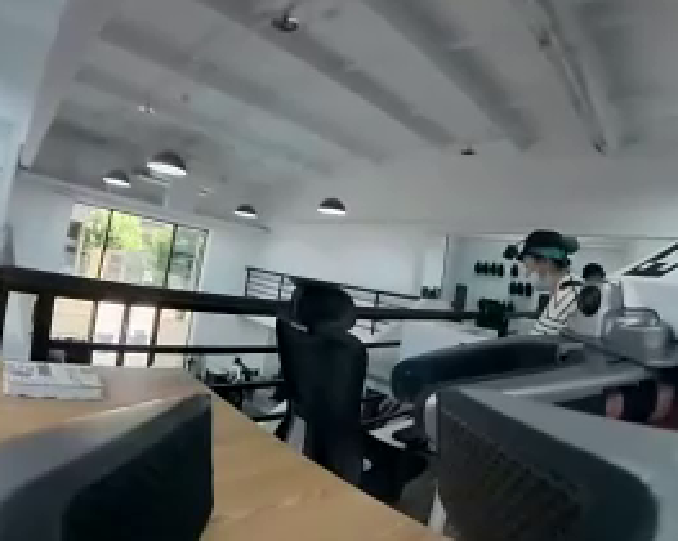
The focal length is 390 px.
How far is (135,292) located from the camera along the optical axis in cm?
137.4

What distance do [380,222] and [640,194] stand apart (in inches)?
160.30

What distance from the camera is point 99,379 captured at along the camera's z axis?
0.954m

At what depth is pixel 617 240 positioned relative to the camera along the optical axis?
4.914m

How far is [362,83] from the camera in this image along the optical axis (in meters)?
4.520

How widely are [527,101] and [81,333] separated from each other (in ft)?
25.804

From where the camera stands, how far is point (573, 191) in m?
5.222

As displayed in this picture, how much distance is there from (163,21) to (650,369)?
15.977ft

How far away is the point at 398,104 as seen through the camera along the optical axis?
5.067 m

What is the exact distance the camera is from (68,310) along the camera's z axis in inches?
236.91

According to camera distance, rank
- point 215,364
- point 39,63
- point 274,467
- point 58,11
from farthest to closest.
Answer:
1. point 215,364
2. point 39,63
3. point 58,11
4. point 274,467

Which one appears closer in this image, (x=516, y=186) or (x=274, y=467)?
(x=274, y=467)

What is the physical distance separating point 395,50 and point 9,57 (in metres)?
5.117

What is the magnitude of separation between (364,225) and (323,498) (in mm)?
6304

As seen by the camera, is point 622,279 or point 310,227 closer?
point 622,279

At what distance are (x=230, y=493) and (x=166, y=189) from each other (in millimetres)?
6296

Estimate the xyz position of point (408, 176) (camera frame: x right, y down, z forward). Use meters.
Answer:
(1.216, -1.612, 6.541)

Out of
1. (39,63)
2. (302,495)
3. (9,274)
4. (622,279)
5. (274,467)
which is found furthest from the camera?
(39,63)

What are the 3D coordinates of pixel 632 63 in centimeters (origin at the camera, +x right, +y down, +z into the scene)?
(289.9, -190.9, 295.1)

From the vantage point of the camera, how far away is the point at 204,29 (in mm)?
3669

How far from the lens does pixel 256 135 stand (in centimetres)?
616.3

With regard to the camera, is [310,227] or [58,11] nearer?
[58,11]

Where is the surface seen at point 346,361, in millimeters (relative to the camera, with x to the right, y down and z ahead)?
(26, 296, 1254)
